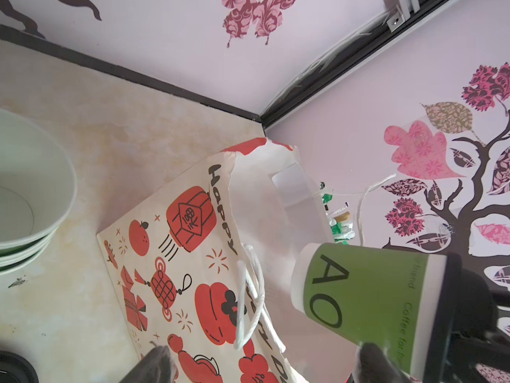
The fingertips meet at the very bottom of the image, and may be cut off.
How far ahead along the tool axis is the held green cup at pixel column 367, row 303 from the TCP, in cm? 7.1cm
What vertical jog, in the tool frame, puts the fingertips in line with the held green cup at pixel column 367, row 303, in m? Down by 0.044m
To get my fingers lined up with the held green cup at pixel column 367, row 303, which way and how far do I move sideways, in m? Right by 0.075m
